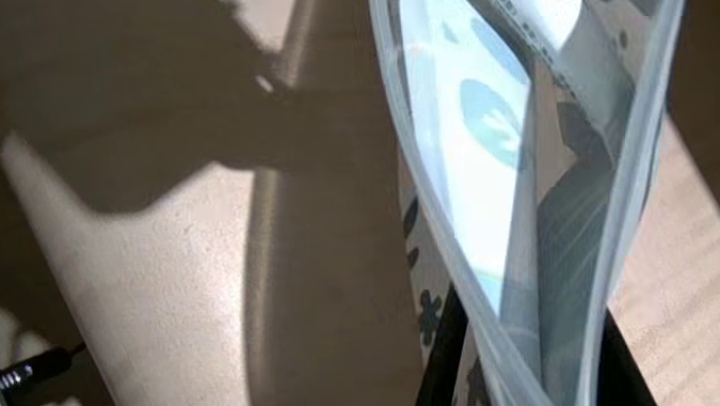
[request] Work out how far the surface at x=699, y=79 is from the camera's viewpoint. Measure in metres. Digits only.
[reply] 0.275
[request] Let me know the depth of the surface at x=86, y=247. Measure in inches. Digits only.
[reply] 7.9
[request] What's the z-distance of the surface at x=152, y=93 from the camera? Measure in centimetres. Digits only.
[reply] 21.0
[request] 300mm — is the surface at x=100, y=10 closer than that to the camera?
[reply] yes
